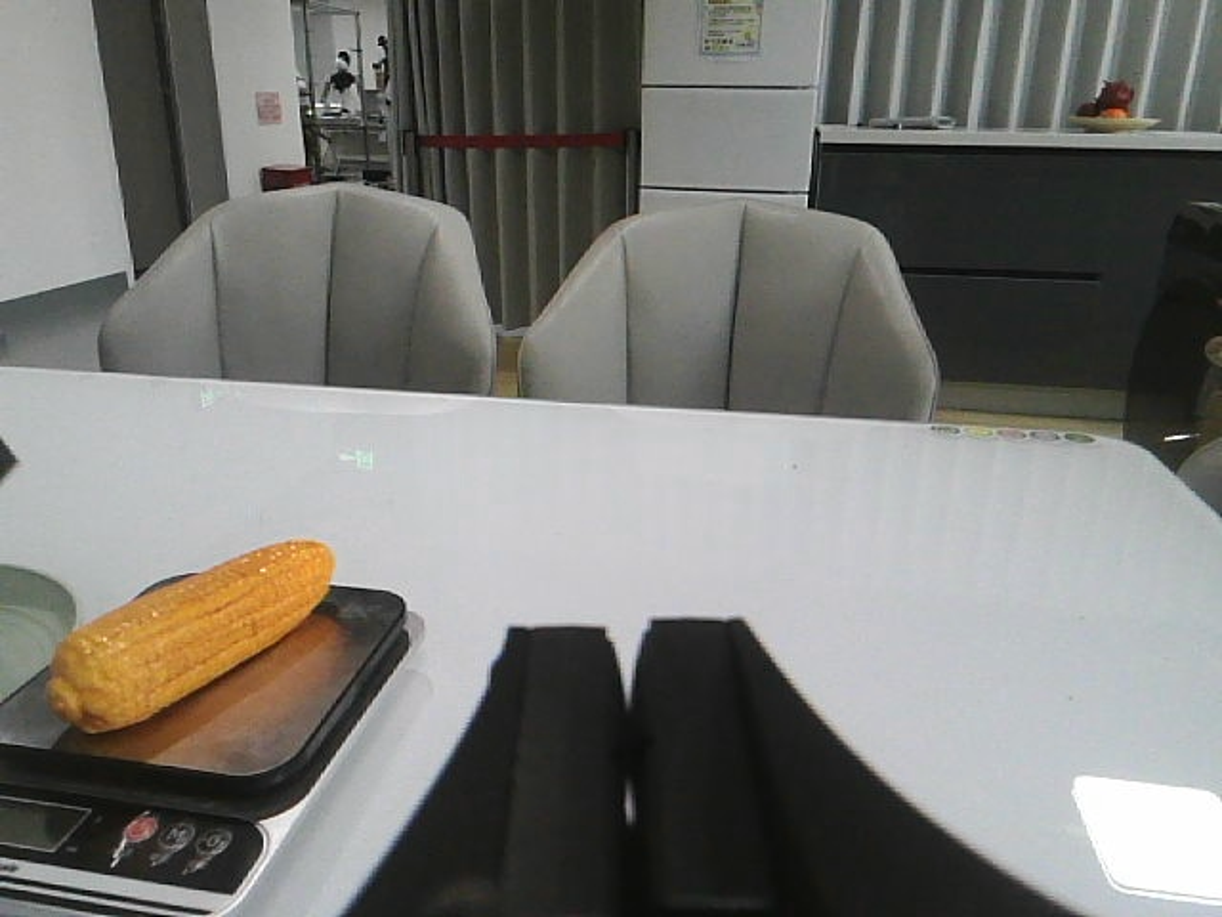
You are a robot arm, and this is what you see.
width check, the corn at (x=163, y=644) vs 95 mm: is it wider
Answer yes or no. no
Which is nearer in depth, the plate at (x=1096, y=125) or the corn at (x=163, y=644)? corn
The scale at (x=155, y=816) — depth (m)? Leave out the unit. 0.348
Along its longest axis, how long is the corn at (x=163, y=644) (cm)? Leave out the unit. 13.0
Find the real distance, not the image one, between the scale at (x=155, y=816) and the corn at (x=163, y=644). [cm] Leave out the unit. 6.3
